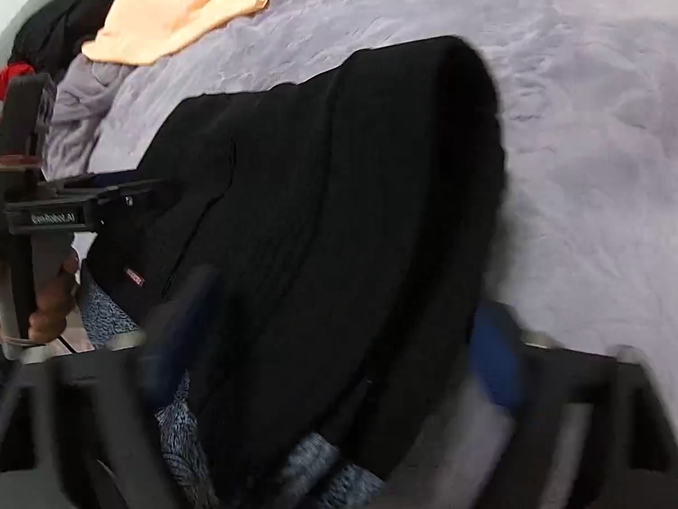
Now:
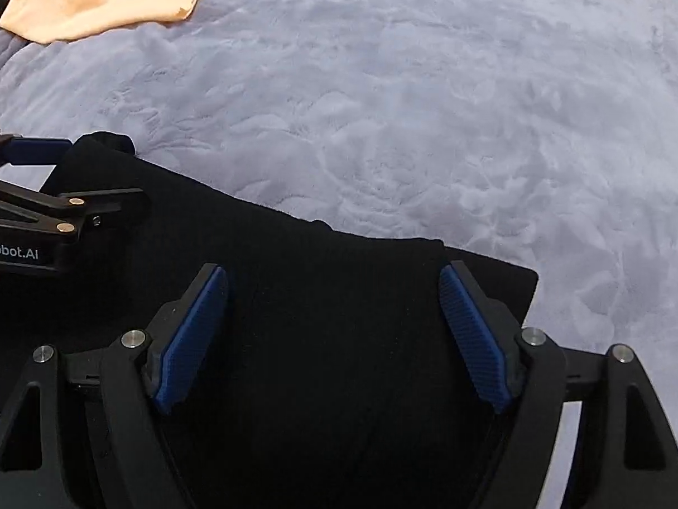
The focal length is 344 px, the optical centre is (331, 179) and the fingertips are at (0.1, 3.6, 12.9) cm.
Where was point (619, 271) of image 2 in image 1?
[653, 87]
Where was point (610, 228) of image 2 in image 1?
[635, 52]
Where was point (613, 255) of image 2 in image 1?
[643, 73]
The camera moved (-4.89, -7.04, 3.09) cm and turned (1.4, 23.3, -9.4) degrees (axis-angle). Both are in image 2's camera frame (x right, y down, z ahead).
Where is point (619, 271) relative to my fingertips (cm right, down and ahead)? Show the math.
In image 1: (653, 87)
Lens distortion: noticeable, but triangulation still works here
With the camera's turn undone = (653, 87) rotated by (-1.4, -23.3, 9.4) degrees = (461, 147)
Parallax in x = 461 − 619 = -158 px
Pixels from centre = 461 − 331 = 130 px
Depth = (focal length × move right − pixels from centre × move ahead) / parallax = (344 × (-4.89) − 130 × 3.09) / (-158) = (-1682.16 − 401.7) / (-158) = -2083.86 / (-158) = 13.2 cm
Right of the camera ≈ 15.6 cm
Down from the camera ≈ 5.0 cm
Offset = (right, down, depth) − fingertips = (15.6, 5.0, 13.2) − (0.1, 3.6, 12.9) = (15.5, 1.4, 0.3) cm
Would the fingertips close on that exact spot? no
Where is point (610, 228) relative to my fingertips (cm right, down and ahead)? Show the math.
In image 1: (635, 52)
Lens distortion: too large to triangulate
Depth by eye ≈ 14.8 cm
Right of the camera ≈ 16.0 cm
Down from the camera ≈ 2.8 cm
Offset = (right, down, depth) − fingertips = (16.0, 2.8, 14.8) − (0.1, 3.6, 12.9) = (15.9, -0.8, 1.9) cm
Would the fingertips close on that exact spot? no
